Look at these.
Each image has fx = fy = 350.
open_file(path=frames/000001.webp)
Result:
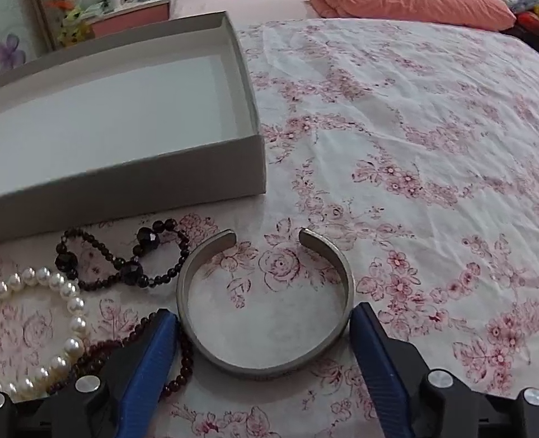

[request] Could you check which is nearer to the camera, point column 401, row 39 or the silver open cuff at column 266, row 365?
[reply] The silver open cuff at column 266, row 365 sits closer.
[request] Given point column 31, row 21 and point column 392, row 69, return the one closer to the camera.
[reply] It's point column 392, row 69.
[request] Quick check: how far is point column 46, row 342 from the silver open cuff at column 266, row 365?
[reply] Straight line: 9.5 cm.
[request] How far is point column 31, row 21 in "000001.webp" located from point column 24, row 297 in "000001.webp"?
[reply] roughly 228.9 cm
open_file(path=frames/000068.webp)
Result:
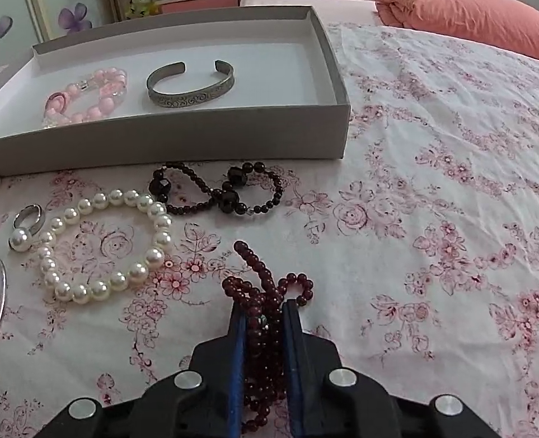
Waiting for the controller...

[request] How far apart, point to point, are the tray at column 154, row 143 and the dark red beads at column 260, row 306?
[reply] Best guess: 10.9 cm.
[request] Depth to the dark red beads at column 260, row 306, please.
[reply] Close to 12.1 cm.
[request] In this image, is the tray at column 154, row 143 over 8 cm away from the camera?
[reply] yes
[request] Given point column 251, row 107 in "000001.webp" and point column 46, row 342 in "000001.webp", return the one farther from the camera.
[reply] It's point column 251, row 107 in "000001.webp".
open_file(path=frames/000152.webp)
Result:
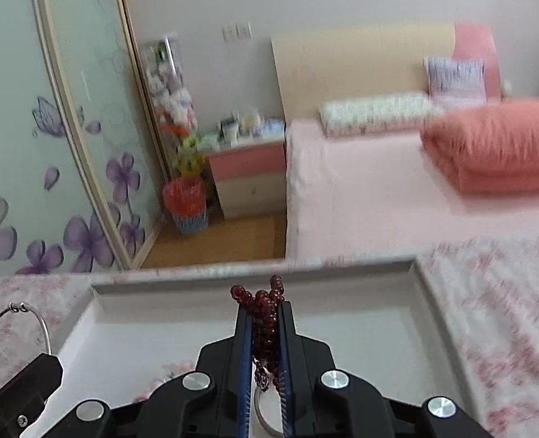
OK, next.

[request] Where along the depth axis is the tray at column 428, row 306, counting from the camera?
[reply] 24.5 cm or so.
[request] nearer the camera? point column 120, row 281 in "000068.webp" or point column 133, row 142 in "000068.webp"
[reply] Point column 120, row 281 in "000068.webp" is nearer.
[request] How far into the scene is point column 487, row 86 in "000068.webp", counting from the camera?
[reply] Its depth is about 26.4 cm.
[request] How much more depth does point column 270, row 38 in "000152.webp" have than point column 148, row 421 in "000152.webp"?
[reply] Close to 188.7 cm.
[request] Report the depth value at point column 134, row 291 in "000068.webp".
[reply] It's about 13.8 cm away.
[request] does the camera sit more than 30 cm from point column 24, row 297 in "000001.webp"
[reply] no
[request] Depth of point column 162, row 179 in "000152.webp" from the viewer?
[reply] Point column 162, row 179 in "000152.webp" sits about 229.8 cm away.
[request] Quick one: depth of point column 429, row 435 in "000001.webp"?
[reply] 5.8 cm or so.
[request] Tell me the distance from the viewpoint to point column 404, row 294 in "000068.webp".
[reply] The depth is 13.3 cm.
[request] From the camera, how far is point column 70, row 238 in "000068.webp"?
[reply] Close to 15.8 cm.
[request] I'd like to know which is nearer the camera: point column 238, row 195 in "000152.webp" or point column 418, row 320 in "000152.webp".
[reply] Point column 418, row 320 in "000152.webp", by the look of it.
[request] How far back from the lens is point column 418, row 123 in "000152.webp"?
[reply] About 161.2 cm from the camera.
